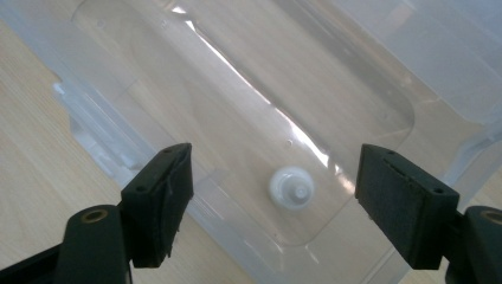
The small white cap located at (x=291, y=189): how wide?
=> About 40 mm.
